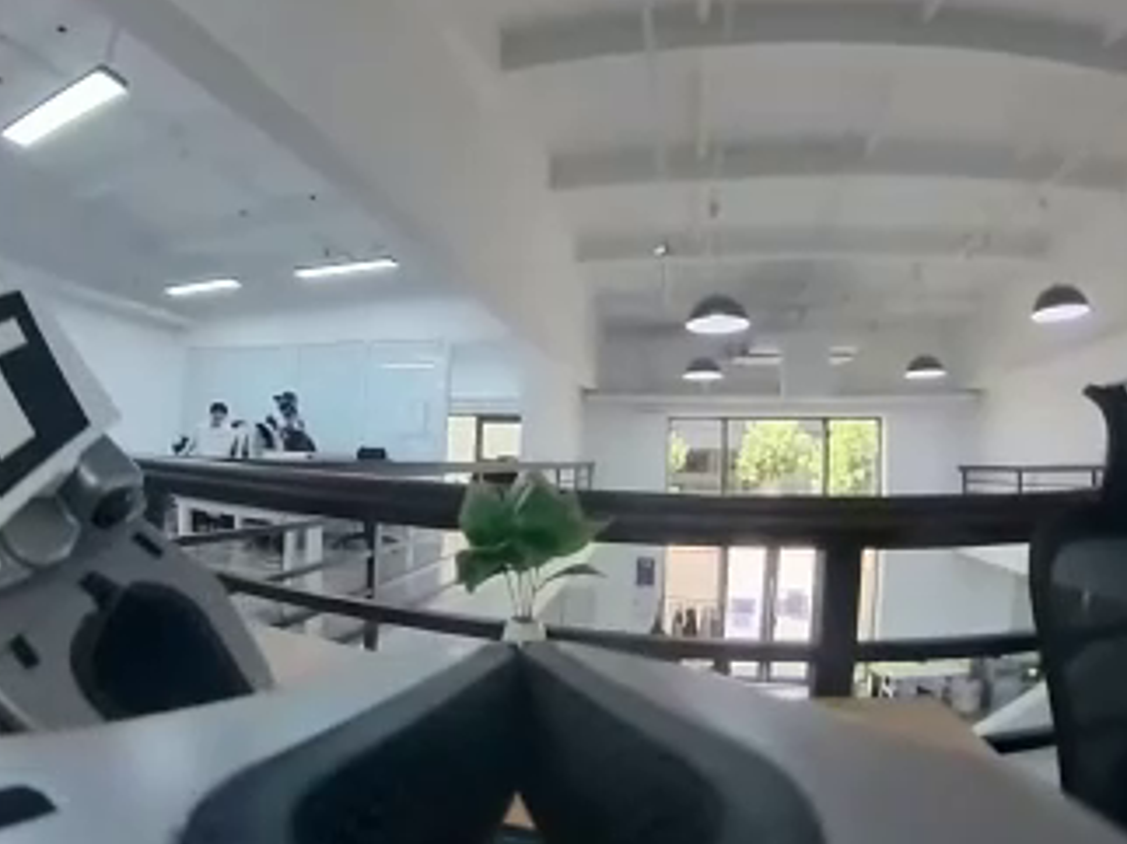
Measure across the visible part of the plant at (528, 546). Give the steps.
Physical size ≈ 12.5 cm
Edges: (467, 546), (586, 546)
Size in the image = 586 - 467 = 119 px
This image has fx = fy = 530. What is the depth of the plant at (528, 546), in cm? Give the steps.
Distance = focal length × physical size / size in the image = 530 × 12.5 / 119 = 55.7 cm
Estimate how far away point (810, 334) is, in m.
5.713
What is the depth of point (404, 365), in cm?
538.4
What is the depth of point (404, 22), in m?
2.153
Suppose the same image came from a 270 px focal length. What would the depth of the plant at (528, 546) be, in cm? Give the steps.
Distance = focal length × physical size / size in the image = 270 × 12.5 / 119 = 28.4 cm
